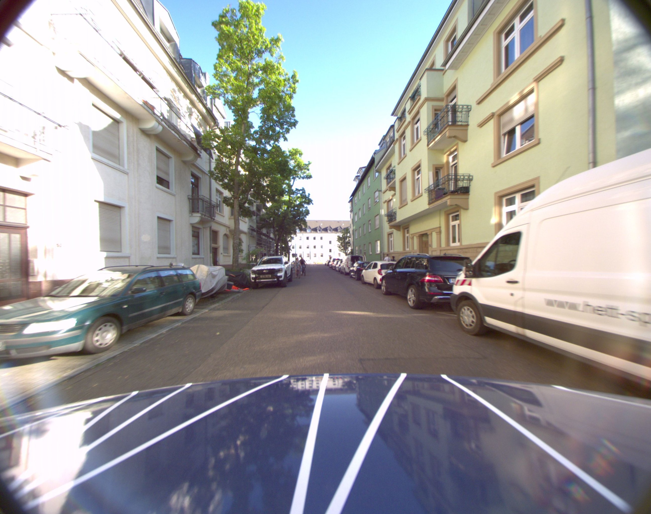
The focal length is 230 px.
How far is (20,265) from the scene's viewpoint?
608cm

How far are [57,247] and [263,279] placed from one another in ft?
23.9

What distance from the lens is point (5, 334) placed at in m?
3.28

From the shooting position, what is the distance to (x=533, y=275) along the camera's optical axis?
3252 mm

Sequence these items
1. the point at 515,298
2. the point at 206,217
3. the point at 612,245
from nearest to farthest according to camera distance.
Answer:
the point at 612,245 < the point at 515,298 < the point at 206,217

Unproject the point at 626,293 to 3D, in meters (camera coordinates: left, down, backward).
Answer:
(-2.96, 0.34, -2.26)

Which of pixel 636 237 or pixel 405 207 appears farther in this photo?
pixel 405 207

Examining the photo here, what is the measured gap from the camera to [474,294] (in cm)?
445

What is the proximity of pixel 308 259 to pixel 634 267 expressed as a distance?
77565mm

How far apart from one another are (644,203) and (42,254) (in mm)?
11679

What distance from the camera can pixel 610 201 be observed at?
2468mm

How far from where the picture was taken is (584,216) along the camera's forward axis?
106 inches

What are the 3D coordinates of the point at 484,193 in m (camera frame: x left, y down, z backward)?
(-6.89, -2.87, -9.99)

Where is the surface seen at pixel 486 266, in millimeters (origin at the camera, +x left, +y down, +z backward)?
(-3094, 141, -4421)

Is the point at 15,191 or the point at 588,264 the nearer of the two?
the point at 588,264

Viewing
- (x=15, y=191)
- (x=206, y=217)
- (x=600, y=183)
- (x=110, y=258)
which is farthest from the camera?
(x=206, y=217)

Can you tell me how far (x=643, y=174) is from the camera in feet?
7.36

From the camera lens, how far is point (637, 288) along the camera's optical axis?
2.19 meters

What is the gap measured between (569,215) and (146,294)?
312 inches

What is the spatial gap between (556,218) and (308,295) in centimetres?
879

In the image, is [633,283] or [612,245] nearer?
[633,283]

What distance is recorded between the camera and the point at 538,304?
314 cm

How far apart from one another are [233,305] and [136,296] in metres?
4.38
